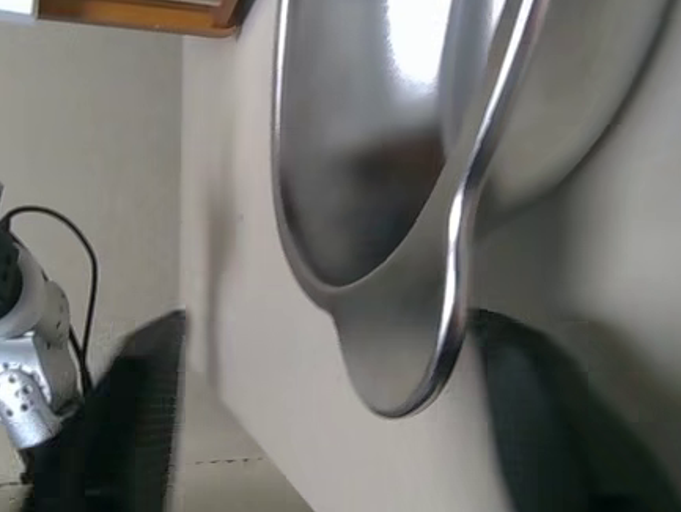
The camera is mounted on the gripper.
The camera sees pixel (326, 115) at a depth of 19.2 centimetres.
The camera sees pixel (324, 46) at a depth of 19.6 centimetres.
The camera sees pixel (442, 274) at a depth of 8.4 centimetres.
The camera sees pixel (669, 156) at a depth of 10.1 centimetres.
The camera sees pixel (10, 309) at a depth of 35.2 centimetres.
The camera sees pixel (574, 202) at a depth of 11.8 centimetres.
